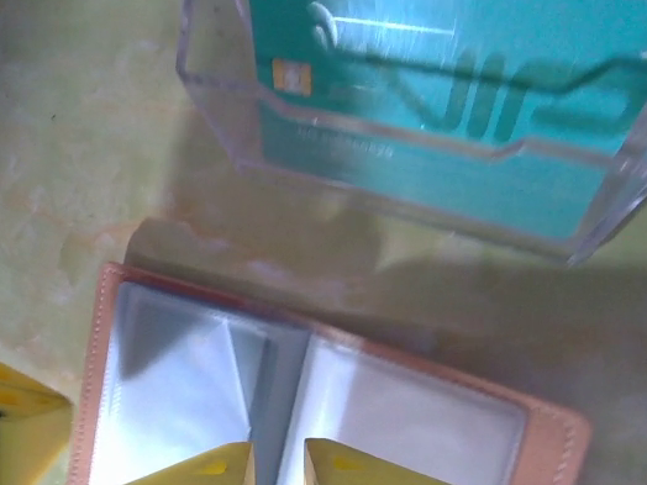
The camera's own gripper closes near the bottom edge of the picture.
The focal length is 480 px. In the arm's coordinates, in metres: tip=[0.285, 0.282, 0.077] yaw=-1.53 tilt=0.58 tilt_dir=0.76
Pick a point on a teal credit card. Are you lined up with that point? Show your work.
Teal credit card: at (482, 64)
Where the gripper would land: (346, 400)
Error right in the picture ≈ 0.037 m
Error up in the picture ≈ 0.079 m
Picture right, in the arm's axes = (cos(yaw), sin(yaw)) = (cos(-1.53), sin(-1.53)) = (0.041, -0.999)
Picture up, in the arm's axes = (-sin(yaw), cos(yaw)) = (0.999, 0.041)
Move = error right · picture right + error up · picture up = 0.037 · (0.041, -0.999) + 0.079 · (0.999, 0.041) = (0.080, -0.034) m
New position = tip + move = (0.285, 0.282) + (0.080, -0.034) = (0.365, 0.248) m
Length of the move = √(0.080² + (-0.034)²) = 0.087 m
Lined up (within 0.02 m)? 0.087 ≥ 0.02, so no
